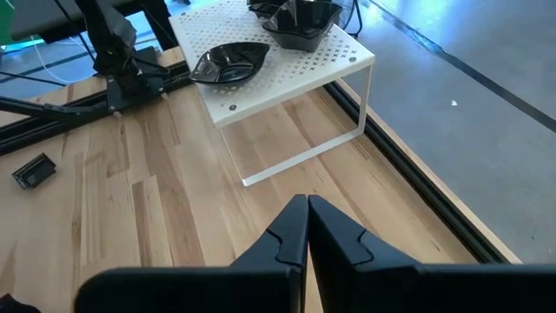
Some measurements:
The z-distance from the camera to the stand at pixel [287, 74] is 375mm.
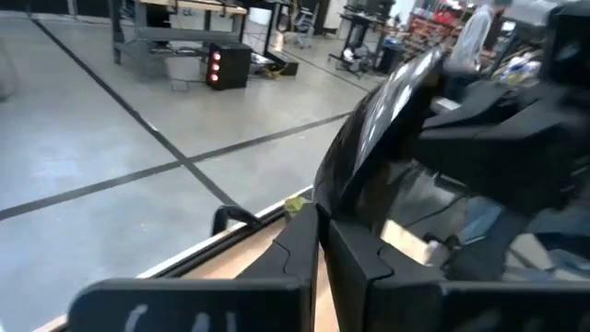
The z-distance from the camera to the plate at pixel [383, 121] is 99mm.
